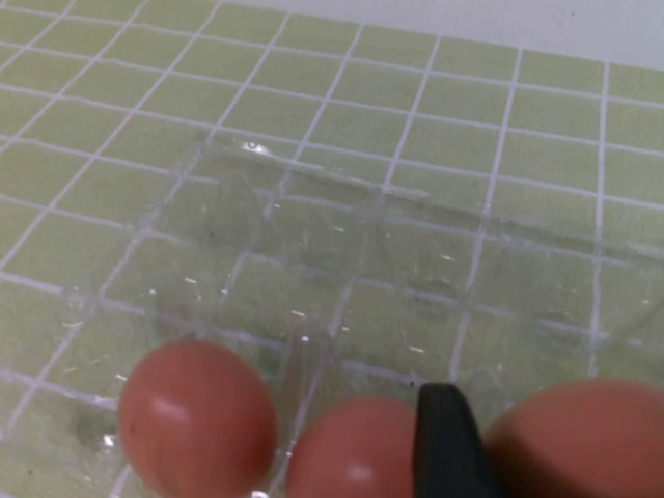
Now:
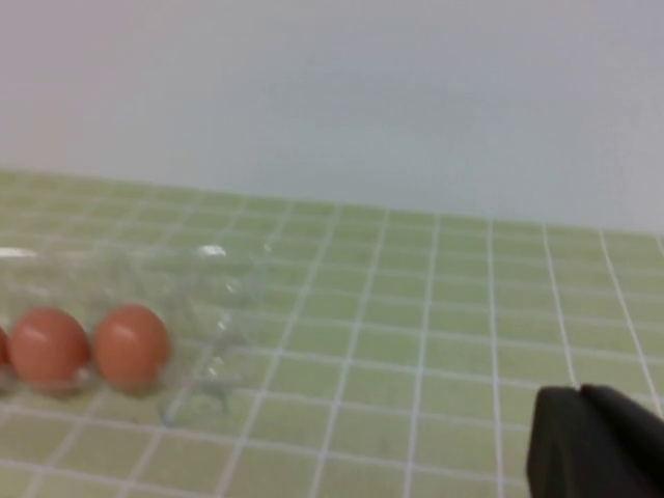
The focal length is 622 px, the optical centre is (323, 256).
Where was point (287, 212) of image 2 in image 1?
[611, 139]
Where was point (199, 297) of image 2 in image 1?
[515, 331]
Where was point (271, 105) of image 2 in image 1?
out of view
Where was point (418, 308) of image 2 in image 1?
out of view
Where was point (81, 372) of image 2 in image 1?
out of view
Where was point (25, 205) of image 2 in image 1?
[165, 99]
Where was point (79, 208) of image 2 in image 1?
[253, 109]
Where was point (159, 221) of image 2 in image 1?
[391, 146]
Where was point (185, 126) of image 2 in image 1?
out of view
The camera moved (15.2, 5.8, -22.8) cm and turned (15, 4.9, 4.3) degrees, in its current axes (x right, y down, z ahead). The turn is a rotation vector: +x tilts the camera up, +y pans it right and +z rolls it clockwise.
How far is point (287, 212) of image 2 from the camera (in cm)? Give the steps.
Same point in image 1: (611, 139)
Lens distortion: small
Corrected for the turn = (611, 139) rotated by (-15, -4.9, -4.3) degrees = (541, 286)
Disparity in x = 541 - 287 = 254 px
Pixels from centre = 541 - 323 = 218 px
Depth = (focal length · move right - pixels from centre · move ahead) / disparity = (622 · 15.2 - 218 · (-22.8)) / 254 = (9454.4 - (-4970.4)) / 254 = 14424.8 / 254 = 56.8 cm
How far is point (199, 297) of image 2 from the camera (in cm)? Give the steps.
Same point in image 1: (515, 331)
Lens distortion: small
Corrected for the turn = (515, 331) rotated by (-15, -4.9, -4.3) degrees = (480, 488)
Disparity in x = 480 - 199 = 281 px
Pixels from centre = 480 - 323 = 157 px
Depth = (focal length · move right - pixels from centre · move ahead) / disparity = (622 · 15.2 - 157 · (-22.8)) / 281 = (9454.4 - (-3579.6)) / 281 = 13034 / 281 = 46.4 cm
